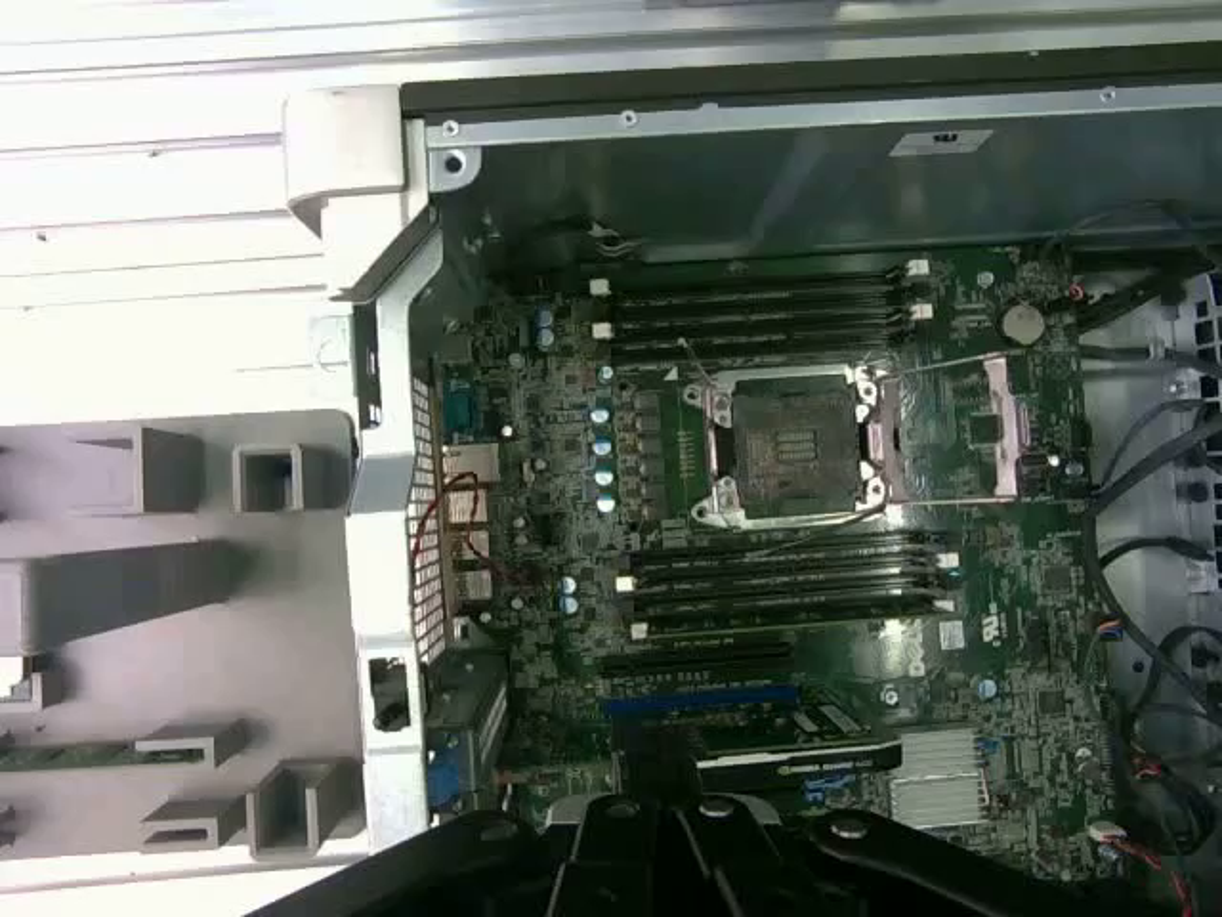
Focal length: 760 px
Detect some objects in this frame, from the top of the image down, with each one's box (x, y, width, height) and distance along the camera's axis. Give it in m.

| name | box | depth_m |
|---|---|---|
| black cable | [1039, 199, 183, 70] | 0.330 |
| green computer motherboard | [433, 248, 678, 631] | 0.358 |
| black cable | [1075, 258, 137, 76] | 0.373 |
| black cable | [1079, 344, 143, 34] | 0.373 |
| black cable | [1083, 416, 139, 312] | 0.307 |
| black cable | [1100, 537, 112, 32] | 0.370 |
| black cable | [1132, 625, 90, 89] | 0.354 |
| black cable | [1127, 703, 95, 63] | 0.358 |
| silver heatsink | [890, 728, 99, 101] | 0.349 |

